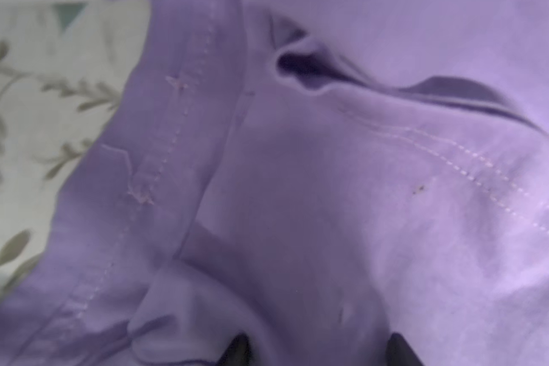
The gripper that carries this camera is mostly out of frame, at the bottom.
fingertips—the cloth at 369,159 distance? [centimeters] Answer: 6.3
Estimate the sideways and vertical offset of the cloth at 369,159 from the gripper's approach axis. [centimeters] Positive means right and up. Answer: [1.9, 5.3]
